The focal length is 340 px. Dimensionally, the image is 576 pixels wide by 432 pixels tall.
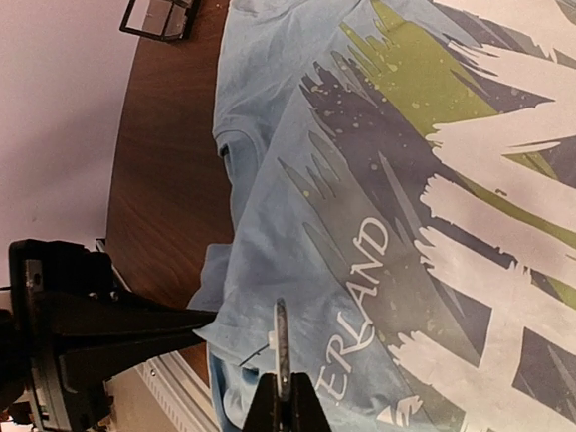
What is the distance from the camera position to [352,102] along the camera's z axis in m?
0.204

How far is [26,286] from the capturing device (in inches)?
5.16

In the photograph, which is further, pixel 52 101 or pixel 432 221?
pixel 52 101

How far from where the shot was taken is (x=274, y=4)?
9.68 inches

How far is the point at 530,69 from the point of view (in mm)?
130

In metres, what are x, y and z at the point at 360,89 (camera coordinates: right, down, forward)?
(0.046, -0.080, 0.201)

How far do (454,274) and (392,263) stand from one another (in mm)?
35

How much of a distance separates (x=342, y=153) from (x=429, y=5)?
0.362 ft

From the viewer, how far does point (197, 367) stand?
34.4 cm

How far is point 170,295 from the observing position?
0.386 metres

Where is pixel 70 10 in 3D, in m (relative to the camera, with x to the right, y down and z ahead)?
(-0.393, -0.368, 0.441)

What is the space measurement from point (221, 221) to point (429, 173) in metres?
0.197

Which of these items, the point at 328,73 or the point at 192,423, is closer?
the point at 328,73

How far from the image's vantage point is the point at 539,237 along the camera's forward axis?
0.131 meters

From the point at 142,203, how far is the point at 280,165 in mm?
309

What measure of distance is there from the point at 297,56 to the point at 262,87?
40mm

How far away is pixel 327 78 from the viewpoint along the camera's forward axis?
21.7 centimetres

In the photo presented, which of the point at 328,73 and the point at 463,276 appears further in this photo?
the point at 328,73

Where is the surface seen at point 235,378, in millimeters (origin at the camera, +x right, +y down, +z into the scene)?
(-41, 128, 243)

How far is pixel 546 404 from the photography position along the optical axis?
0.342 feet

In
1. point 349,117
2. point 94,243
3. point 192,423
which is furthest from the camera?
point 94,243

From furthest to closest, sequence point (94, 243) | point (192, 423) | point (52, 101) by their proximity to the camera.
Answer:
point (94, 243) → point (52, 101) → point (192, 423)

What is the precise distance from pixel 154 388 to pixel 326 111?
449 mm
